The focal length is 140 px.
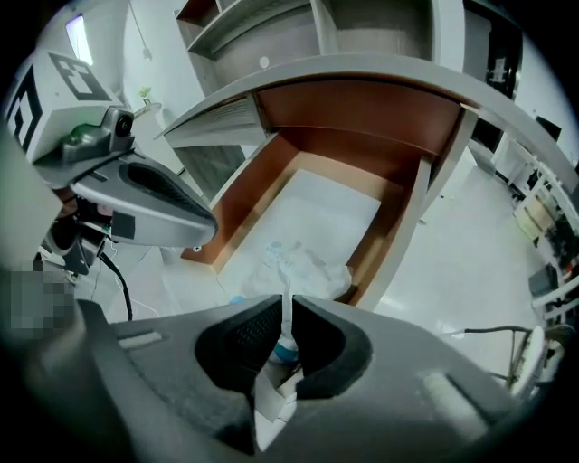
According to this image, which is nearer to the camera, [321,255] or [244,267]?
[321,255]

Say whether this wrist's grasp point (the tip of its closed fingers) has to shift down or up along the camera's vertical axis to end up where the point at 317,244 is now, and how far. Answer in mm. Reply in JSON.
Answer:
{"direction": "up", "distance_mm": 38}

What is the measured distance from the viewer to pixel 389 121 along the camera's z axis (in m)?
0.08

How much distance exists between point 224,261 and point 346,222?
0.550ft

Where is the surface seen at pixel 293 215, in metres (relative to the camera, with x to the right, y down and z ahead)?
(0.006, -0.017, 0.160)

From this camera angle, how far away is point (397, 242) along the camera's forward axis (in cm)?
7.8

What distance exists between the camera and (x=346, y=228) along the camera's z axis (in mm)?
136

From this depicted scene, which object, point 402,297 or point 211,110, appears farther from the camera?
point 211,110

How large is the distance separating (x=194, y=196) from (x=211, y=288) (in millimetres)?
106

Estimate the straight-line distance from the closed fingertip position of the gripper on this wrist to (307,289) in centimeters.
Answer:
2.8

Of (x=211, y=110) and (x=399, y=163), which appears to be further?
(x=211, y=110)

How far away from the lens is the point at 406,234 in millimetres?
77

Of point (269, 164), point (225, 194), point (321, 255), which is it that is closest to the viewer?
point (321, 255)

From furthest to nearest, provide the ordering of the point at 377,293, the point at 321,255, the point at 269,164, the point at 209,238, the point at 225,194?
1. the point at 269,164
2. the point at 225,194
3. the point at 321,255
4. the point at 209,238
5. the point at 377,293

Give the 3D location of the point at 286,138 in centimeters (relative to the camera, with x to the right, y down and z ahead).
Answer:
(-0.3, -13.2, 17.7)

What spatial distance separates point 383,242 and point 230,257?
0.633 ft

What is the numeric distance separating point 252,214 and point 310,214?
0.291 ft

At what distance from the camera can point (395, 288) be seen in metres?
0.12

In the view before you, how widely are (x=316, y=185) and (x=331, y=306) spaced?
0.13 m

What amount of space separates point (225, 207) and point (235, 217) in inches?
0.94

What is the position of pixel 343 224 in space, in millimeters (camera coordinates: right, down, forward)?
(57, -6, 138)

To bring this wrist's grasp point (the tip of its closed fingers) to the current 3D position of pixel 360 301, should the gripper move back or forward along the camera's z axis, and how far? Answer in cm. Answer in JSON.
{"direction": "back", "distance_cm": 3.2}

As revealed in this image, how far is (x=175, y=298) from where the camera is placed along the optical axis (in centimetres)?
9.2

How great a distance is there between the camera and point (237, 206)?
0.584ft

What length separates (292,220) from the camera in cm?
15.8

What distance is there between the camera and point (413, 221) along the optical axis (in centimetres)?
7.8

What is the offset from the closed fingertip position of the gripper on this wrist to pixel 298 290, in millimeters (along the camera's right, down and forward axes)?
(16, 3, 14)
